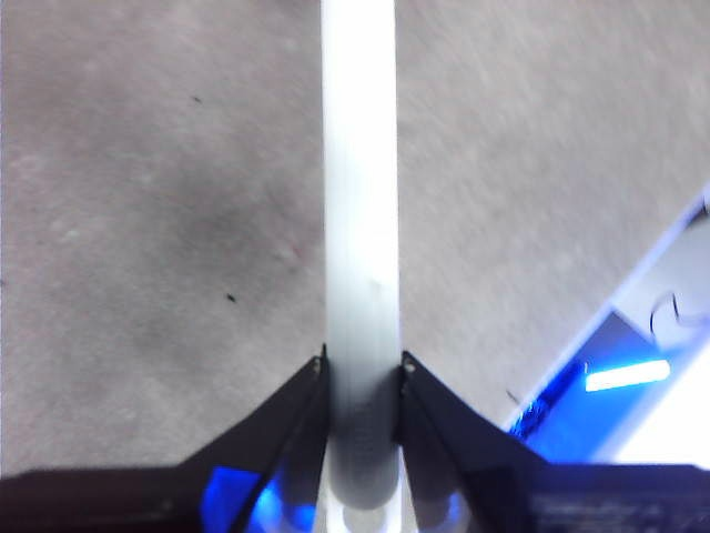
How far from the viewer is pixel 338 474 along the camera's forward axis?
0.117m

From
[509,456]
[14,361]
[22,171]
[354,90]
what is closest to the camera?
[509,456]

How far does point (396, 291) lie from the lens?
0.119 m

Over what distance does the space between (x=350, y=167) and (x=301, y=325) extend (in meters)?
0.165

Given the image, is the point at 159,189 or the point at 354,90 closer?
the point at 354,90

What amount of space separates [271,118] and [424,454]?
0.790 ft

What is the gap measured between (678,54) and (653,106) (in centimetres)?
4.0

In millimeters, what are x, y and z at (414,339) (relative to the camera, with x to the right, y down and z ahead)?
(27, 38, 268)

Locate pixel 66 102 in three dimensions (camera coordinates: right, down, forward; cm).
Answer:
(-17.4, -9.6, 29.6)

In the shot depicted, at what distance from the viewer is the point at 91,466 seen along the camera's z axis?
0.253 meters

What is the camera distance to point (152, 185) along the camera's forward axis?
285mm

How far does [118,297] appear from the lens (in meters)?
0.271

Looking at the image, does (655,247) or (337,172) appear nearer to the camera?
(337,172)

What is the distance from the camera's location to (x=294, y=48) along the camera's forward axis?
30.5 centimetres

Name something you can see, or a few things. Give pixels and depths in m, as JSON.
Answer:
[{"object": "cup brush", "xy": [361, 222], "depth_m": 0.115}]

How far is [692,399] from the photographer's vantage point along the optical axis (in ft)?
0.877

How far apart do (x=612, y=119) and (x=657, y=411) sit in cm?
16.5

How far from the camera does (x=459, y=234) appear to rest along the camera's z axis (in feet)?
0.919
